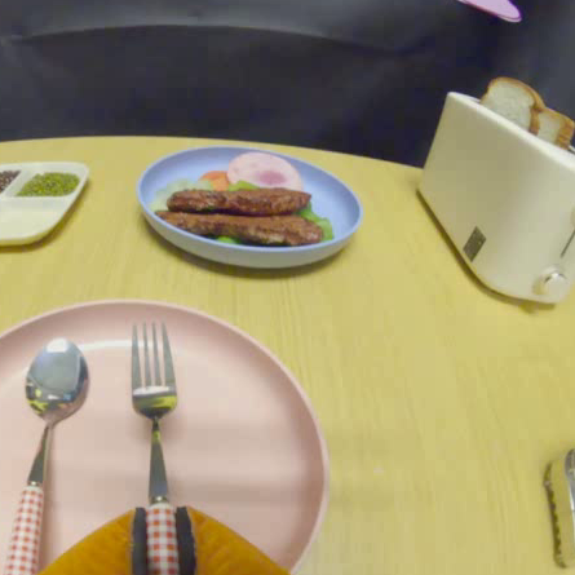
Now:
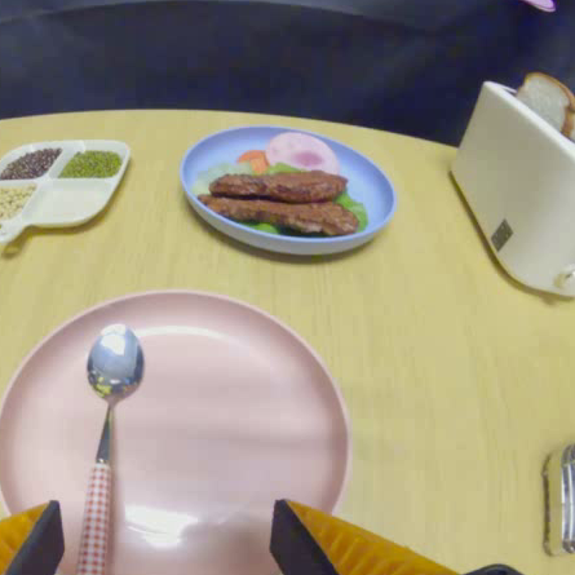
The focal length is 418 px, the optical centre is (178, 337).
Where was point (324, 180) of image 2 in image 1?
[287, 194]
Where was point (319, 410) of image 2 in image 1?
[288, 423]
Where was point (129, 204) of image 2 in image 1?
[84, 222]
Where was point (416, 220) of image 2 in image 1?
[384, 233]
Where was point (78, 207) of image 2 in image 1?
[30, 224]
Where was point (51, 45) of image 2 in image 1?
[20, 72]
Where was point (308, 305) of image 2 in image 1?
[271, 318]
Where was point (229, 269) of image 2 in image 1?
[186, 283]
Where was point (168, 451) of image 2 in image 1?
[114, 473]
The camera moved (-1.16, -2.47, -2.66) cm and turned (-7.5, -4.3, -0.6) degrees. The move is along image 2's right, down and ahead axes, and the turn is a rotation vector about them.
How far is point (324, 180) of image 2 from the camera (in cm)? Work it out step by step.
Same point in image 1: (287, 194)
Lens distortion: too large to triangulate
Depth: about 33.5 cm
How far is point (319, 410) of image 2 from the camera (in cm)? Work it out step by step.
Same point in image 1: (288, 423)
Lens distortion: too large to triangulate
Depth: about 23.6 cm
